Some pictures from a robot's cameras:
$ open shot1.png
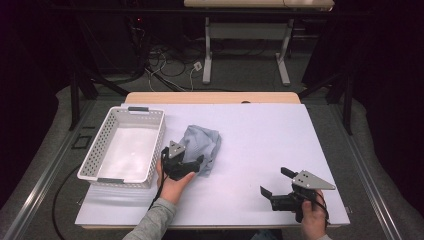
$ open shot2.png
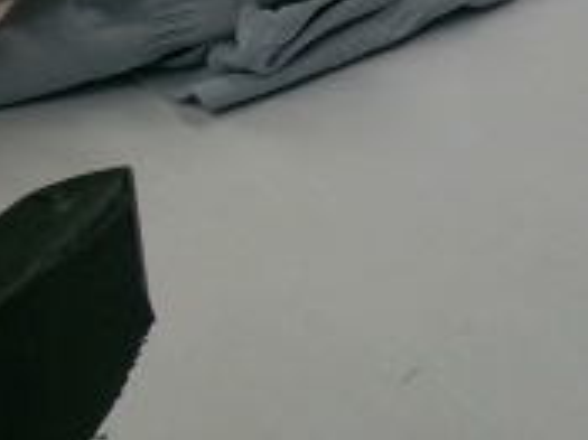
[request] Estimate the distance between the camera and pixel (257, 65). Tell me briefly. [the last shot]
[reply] Looks like 29 cm.
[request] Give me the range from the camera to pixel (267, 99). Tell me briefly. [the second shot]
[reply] Maybe 30 cm.
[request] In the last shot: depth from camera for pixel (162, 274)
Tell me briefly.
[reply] Roughly 24 cm.
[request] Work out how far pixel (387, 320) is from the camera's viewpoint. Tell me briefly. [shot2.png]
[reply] Approximately 20 cm.
